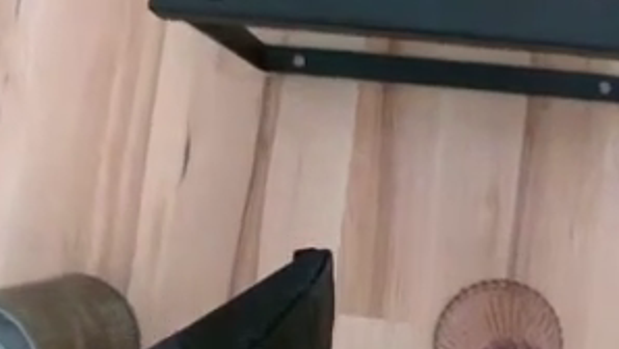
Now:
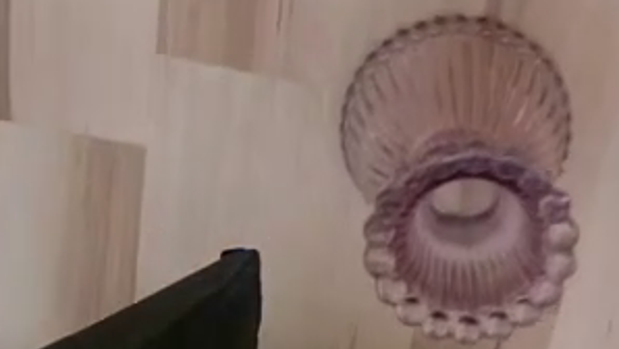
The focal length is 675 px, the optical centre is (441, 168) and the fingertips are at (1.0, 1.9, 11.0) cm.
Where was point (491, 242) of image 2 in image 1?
out of view
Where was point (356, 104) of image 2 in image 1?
[442, 331]
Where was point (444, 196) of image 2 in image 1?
out of view
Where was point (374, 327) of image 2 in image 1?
out of view
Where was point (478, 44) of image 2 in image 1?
[505, 294]
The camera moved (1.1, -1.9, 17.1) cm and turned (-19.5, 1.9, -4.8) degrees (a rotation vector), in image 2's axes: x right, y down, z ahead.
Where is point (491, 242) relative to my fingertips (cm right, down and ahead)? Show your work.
Match in image 1: out of view, so can't triangulate
Depth by eye ≈ 13.8 cm
Right of the camera = (x − centre x) × depth ÷ focal length = (491 − 441) × 13.8 ÷ 675 = 1.0 cm
Down from the camera = (y − centre y) × depth ÷ focal length = (242 − 168) × 13.8 ÷ 675 = 1.5 cm
From the fingertips = (right, down, depth) − fingertips = (1.0, 1.5, 13.8) − (1.0, 1.9, 11.0) = (0.0, -0.4, 2.8) cm
Between the fingers? no
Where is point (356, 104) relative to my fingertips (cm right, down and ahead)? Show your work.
Match in image 1: (442, 331)
Lens distortion: small
Corrected for the turn = (442, 331) rotated by (19.5, -1.9, 4.8) degrees = (416, 97)
Shift in x = 416 − 356 = 60 px
Pixels from centre = 416 − 441 = -25 px
Depth = (focal length × move right − pixels from centre × move ahead) ÷ shift = (675 × 1.1 − (-25) × 17.1) ÷ 60 = (742.5 − (-427.5)) ÷ 60 = 1170 ÷ 60 = 19.5 cm
Right of the camera = (x − centre x) × depth ÷ focal length = (356 − 441) × 19.5 ÷ 675 = -2.5 cm
Down from the camera = (y − centre y) × depth ÷ focal length = (104 − 168) × 19.5 ÷ 675 = -1.8 cm
From the fingertips = (right, down, depth) − fingertips = (-2.5, -1.8, 19.5) − (1.0, 1.9, 11.0) = (-3.5, -3.7, 8.5) cm
Between the fingers? no
